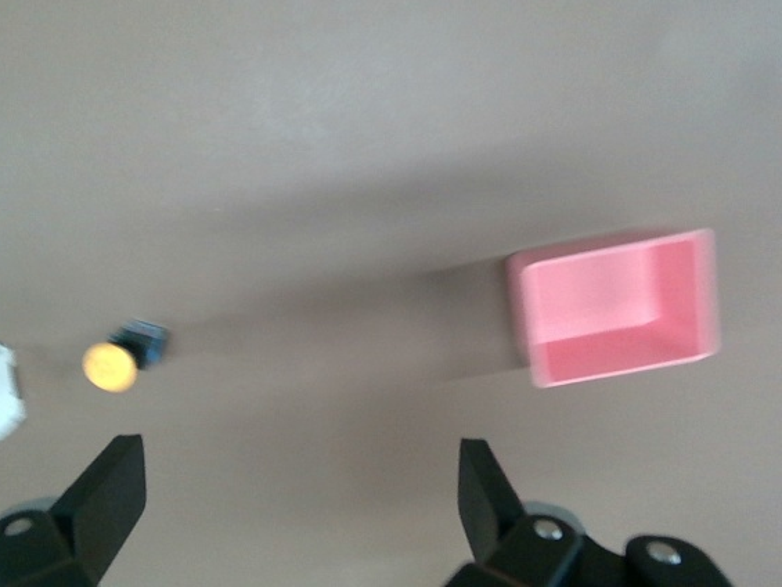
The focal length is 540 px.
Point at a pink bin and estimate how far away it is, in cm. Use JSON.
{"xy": [608, 306], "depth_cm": 50.5}
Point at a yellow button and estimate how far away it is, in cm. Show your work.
Location: (110, 366)
Endpoints: (83, 367), (136, 367)
Size in pixels = 136 - 83 = 53 px
Physical size: about 4.3 cm
Distance = focal length * physical size / size in pixels = 540 * 4.3 / 53 = 43.8 cm
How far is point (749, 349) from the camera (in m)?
0.514
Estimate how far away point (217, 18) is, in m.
0.455
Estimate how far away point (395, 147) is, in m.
0.476
